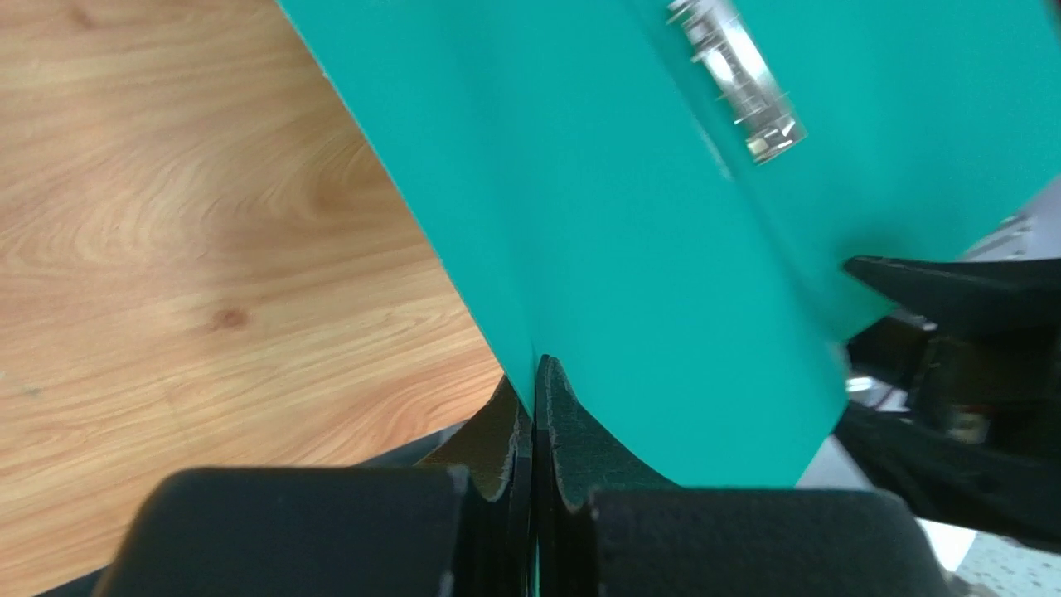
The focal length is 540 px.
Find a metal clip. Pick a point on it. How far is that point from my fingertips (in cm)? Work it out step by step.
Where the fingertips would meet: at (535, 372), depth ~ 14.9 cm
Metal clip: at (724, 48), depth ~ 26.6 cm
Forward = object depth - fingertip depth = 26.6 - 14.9 = 11.7 cm
Right of the fingertips ~ 9.3 cm
Down from the fingertips ~ -14.6 cm
Distance = sqrt(forward**2 + right**2 + down**2) = sqrt(11.7**2 + 9.3**2 + (-14.6)**2) = 20.9 cm
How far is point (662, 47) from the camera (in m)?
0.266
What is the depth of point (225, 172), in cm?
26.0
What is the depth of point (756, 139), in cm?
28.0
